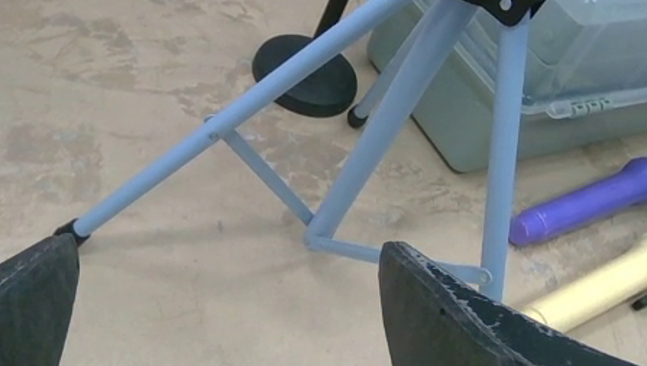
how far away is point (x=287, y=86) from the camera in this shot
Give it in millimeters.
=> 338 mm
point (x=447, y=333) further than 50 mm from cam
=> Yes
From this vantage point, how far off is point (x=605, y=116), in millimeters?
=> 660 mm
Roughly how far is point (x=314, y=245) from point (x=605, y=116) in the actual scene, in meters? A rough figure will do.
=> 0.37 m
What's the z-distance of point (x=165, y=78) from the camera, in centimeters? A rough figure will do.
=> 57 cm
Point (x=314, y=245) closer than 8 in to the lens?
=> No
